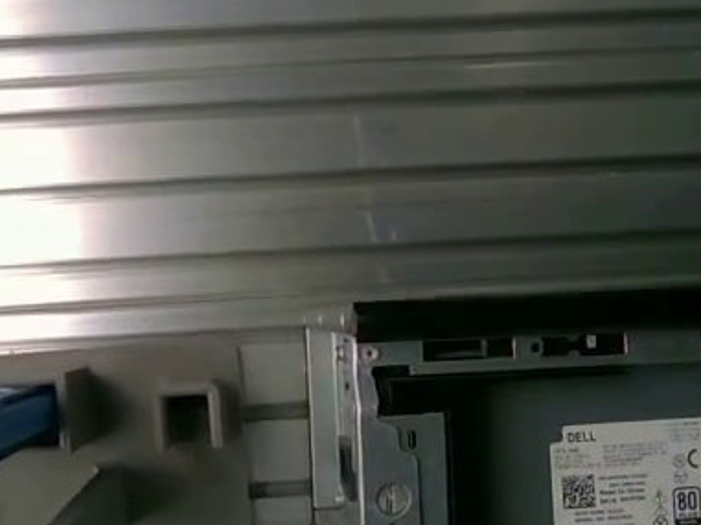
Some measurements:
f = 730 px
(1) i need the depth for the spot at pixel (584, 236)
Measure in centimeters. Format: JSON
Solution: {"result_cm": 40.3}
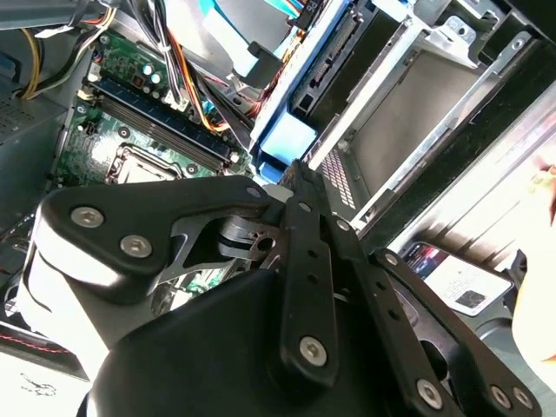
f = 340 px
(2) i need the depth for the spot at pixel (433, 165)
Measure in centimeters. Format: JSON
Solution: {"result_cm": 18.1}
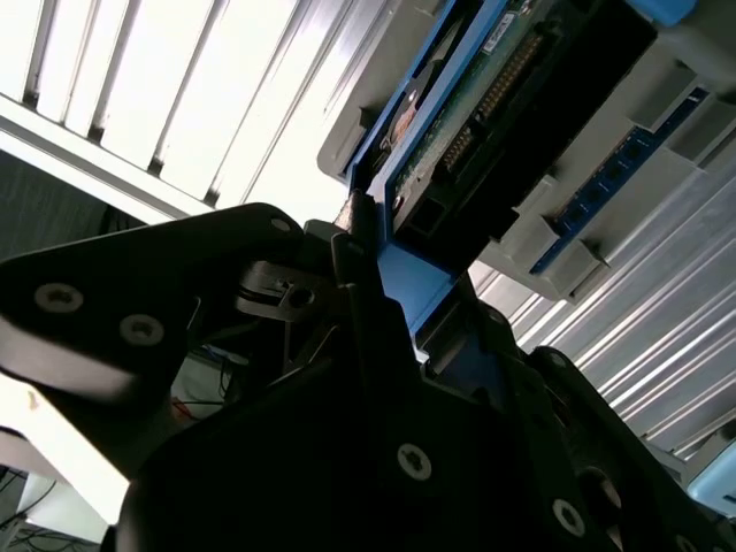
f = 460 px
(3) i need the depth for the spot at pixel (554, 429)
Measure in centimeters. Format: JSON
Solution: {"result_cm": 8.3}
